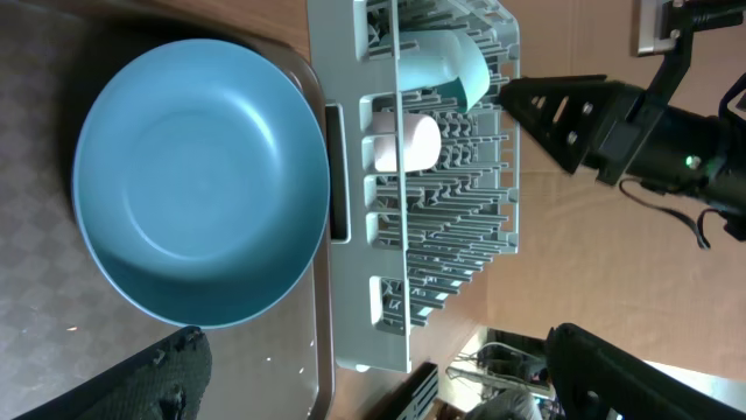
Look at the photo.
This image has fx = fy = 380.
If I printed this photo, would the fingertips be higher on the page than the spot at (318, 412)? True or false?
True.

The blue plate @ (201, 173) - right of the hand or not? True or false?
False.

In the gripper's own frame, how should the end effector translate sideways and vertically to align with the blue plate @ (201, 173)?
You'd move 139 millimeters left and 33 millimeters down.

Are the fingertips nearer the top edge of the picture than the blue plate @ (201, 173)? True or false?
False.

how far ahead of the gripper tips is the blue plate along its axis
Something like 211 millimeters.

